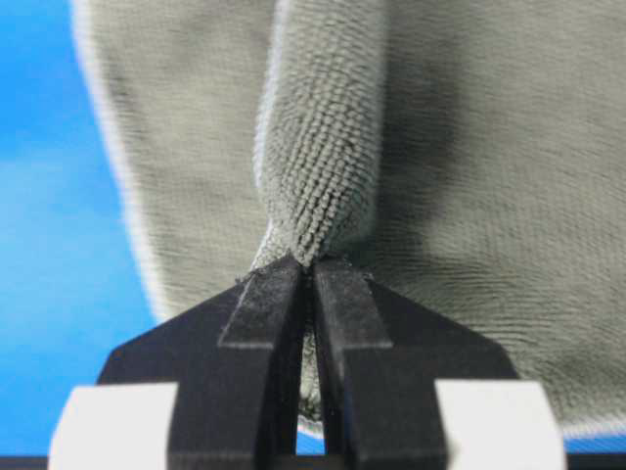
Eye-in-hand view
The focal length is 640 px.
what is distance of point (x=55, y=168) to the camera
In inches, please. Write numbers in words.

eight inches

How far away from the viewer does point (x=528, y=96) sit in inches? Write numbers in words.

seven inches

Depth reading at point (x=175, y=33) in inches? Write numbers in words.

seven inches

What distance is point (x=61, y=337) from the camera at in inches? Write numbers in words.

eight inches

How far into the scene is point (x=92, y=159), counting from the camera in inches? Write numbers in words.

eight inches

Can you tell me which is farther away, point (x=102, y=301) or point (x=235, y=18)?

point (x=102, y=301)

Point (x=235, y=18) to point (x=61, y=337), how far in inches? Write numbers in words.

five inches

